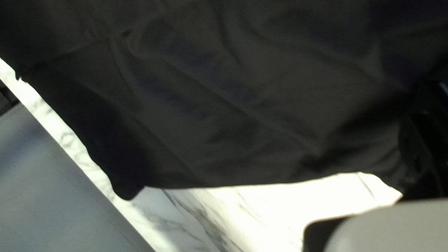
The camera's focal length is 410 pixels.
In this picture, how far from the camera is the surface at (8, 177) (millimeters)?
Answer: 622 millimeters
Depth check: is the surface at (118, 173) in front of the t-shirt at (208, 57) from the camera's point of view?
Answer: No
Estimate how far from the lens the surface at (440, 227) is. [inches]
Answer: 2.9 inches
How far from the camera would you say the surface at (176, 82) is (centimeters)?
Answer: 38.4 centimeters
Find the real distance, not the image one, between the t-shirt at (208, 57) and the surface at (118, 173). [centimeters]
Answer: 26.8 centimeters
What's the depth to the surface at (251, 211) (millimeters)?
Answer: 489 millimeters
